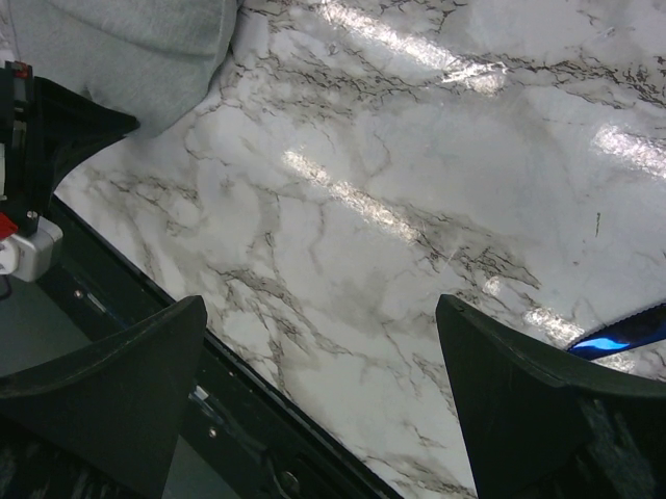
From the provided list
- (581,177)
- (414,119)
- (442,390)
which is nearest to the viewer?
(581,177)

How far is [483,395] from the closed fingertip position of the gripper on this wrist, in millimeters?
65

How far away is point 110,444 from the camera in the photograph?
0.09m

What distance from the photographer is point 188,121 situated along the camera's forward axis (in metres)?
0.36

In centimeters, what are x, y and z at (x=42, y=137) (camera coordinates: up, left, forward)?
(8.0, 20.7, 28.4)

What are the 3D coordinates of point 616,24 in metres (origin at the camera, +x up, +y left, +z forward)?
(0.116, -0.144, 0.207)

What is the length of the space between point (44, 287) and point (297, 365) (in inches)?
15.52

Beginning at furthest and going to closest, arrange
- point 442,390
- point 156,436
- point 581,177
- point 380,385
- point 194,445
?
point 194,445 > point 380,385 > point 442,390 > point 581,177 > point 156,436

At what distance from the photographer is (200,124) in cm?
35.1

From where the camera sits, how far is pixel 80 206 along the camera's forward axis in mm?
460

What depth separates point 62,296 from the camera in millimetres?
510

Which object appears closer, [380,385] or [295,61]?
[295,61]

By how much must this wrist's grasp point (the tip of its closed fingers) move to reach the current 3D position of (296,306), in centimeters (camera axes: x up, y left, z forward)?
(-2.6, 2.7, 19.2)

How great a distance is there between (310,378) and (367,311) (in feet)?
0.29

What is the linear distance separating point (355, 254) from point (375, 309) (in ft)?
0.14

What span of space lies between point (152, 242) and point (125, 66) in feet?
0.56

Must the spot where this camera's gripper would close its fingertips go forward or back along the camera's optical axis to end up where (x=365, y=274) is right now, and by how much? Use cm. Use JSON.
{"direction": "forward", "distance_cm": 15.5}

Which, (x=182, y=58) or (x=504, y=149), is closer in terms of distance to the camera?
(x=504, y=149)

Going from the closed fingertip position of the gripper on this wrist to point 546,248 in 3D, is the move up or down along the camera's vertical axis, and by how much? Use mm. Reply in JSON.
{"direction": "up", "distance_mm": 21}

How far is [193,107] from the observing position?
351mm

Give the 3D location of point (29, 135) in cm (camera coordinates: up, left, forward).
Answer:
(8.0, 21.0, 27.7)

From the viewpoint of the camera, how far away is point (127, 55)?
0.38 metres

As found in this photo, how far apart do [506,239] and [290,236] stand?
162 mm

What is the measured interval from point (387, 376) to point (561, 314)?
131mm

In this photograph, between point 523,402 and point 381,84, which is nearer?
point 523,402

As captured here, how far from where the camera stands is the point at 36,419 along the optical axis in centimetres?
6.7

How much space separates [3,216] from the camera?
24.7 centimetres
